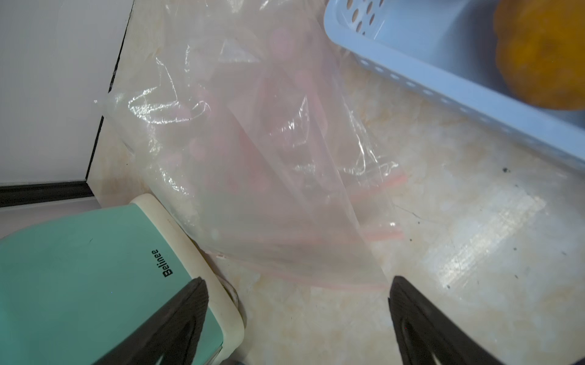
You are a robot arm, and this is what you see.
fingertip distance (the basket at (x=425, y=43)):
21.4 centimetres
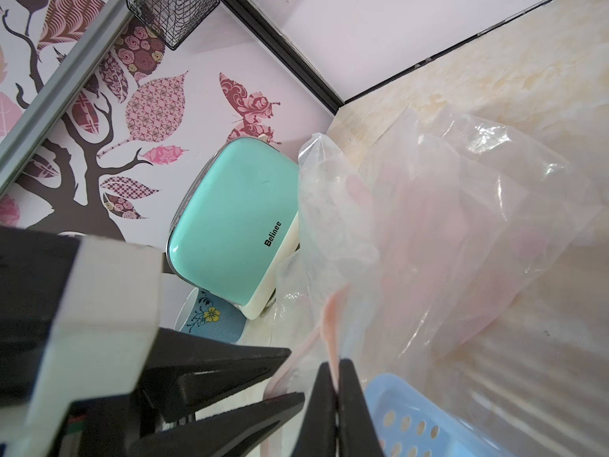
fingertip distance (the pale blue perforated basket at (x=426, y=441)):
12.0 centimetres
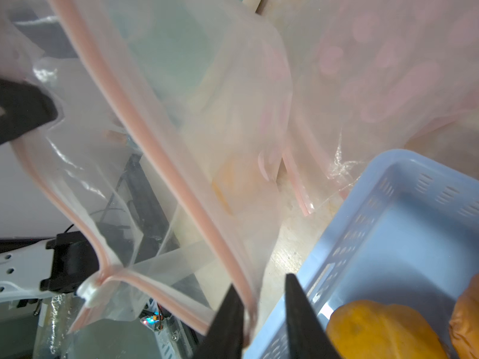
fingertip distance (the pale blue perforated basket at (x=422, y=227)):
16.1 centimetres
